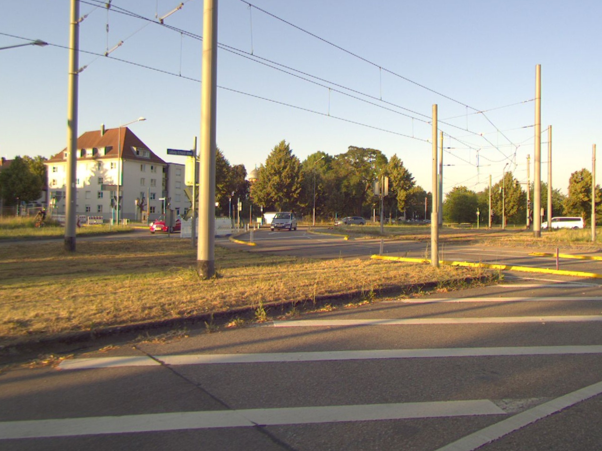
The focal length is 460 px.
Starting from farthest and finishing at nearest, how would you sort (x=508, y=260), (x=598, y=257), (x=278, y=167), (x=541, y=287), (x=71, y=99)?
(x=278, y=167) > (x=71, y=99) > (x=598, y=257) > (x=508, y=260) > (x=541, y=287)

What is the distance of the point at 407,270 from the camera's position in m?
8.82

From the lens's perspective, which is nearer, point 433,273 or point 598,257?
point 433,273

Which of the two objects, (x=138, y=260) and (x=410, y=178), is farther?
(x=410, y=178)

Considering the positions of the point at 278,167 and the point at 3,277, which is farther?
the point at 278,167

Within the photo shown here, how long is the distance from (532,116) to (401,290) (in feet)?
66.3

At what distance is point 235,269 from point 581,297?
6.35 m

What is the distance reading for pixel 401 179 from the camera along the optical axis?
76.4 m

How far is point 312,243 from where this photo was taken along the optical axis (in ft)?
58.5

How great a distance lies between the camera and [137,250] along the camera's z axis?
1441 cm

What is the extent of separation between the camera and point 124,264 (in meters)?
11.1

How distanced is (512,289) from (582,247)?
35.5ft

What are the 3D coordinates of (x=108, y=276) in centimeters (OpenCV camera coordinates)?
(-377, 96, 907)

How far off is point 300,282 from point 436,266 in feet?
11.6

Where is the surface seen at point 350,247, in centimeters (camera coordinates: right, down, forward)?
(172, 74, 1634)

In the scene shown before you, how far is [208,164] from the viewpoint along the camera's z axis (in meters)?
8.84

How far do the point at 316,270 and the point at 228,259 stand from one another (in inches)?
163

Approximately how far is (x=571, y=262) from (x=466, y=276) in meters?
4.83

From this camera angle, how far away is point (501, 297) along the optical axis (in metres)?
7.42

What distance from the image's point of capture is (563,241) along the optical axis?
18461 mm

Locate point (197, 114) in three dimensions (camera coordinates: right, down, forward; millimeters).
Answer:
(-1991, -2042, 8808)

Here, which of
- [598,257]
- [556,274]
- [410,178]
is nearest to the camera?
[556,274]

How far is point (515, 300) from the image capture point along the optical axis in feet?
23.8
